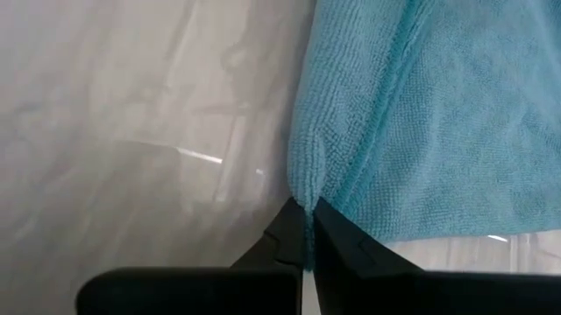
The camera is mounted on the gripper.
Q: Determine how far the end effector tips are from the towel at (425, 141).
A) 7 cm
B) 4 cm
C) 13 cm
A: A
